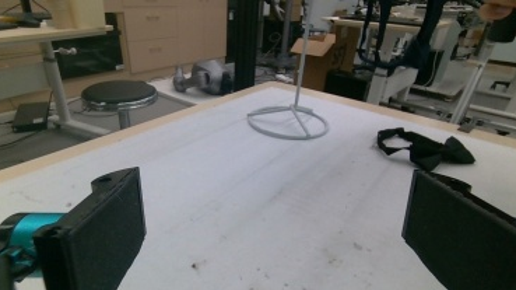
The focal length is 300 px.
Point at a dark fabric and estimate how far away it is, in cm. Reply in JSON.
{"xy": [431, 152], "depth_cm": 41.3}
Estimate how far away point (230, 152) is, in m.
0.419
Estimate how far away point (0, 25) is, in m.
1.221
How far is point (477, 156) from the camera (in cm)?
45.1
